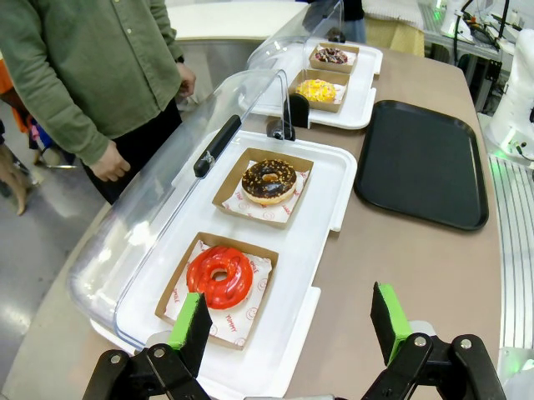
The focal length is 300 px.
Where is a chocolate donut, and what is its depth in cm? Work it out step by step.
Pixel: (269, 181)
Endpoints: (242, 184), (295, 180)
Size in the image = √((295 - 242)² + (184 - 180)²) = 53 px
Physical size ≈ 9.0 cm
Distance = focal length · physical size / size in the image = 300 · 9.0 / 53 = 50.9 cm
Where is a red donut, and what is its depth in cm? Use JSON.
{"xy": [225, 293], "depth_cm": 37.8}
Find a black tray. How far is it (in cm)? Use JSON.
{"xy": [420, 170], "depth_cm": 54.1}
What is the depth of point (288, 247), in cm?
45.5
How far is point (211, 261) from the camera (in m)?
0.404
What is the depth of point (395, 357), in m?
0.081
